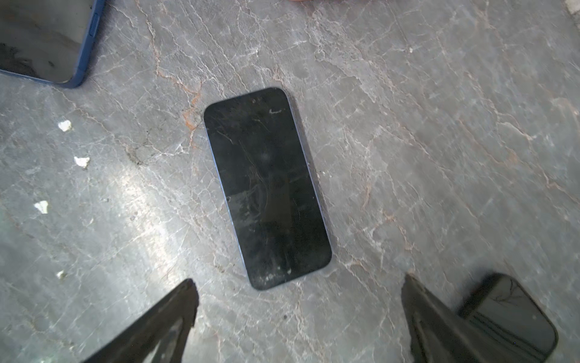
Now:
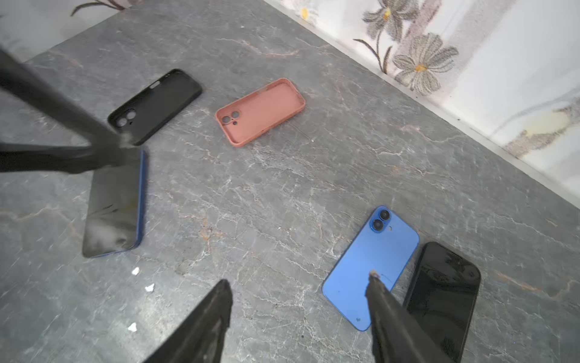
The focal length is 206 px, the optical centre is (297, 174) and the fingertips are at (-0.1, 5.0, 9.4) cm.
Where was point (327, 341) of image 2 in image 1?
[317, 344]
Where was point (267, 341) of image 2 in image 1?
[234, 310]
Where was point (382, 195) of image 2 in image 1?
[477, 187]
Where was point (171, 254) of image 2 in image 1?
[127, 125]
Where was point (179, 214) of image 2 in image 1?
[157, 68]
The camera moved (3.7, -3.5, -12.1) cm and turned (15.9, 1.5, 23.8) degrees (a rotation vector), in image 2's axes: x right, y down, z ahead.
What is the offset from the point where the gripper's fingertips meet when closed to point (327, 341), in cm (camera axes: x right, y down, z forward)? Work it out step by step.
In image 1: (317, 344)
Lens distortion: small
Without the rotation = (317, 344) rotated by (-15.9, -1.5, -23.8) degrees = (420, 435)
Shift in y = 435 - 341 = 94 px
Pixels from centre = 435 - 174 = 261 px
Depth = (focal length · move down - pixels from centre · move ahead) / shift = (206 · (-3.5) - 261 · (-12.1)) / 94 = (-721 - (-3158.1)) / 94 = 2437.1 / 94 = 25.9 cm
Right of the camera ≈ 3.7 cm
Down from the camera ≈ 19.7 cm
Offset = (right, down, depth) - fingertips = (3.7, 19.7, 25.9) - (-0.1, 5.0, 9.4) = (3.8, 14.7, 16.5) cm
Is that point where the fingertips would close? no
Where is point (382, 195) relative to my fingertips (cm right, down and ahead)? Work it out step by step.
In image 1: (477, 187)
Lens distortion: small
Without the rotation = (477, 187) rotated by (-15.9, -1.5, -23.8) degrees = (471, 170)
Shift in x = 471 - 382 = 89 px
Pixels from centre = 471 - 297 = 174 px
Depth = (focal length · move right - pixels from centre · move ahead) / shift = (206 · 3.7 - 174 · (-12.1)) / 89 = (762.2 - (-2105.4)) / 89 = 2867.6 / 89 = 32.2 cm
Right of the camera = (x - centre x) · depth / focal length = (382 - 297) · 32.2 / 206 = 13.3 cm
Down from the camera = (y - centre y) · depth / focal length = (195 - 174) · 32.2 / 206 = 3.3 cm
Offset = (right, down, depth) - fingertips = (13.3, 3.3, 32.2) - (-0.1, 5.0, 9.4) = (13.4, -1.7, 22.8) cm
Is that point where the fingertips would close? no
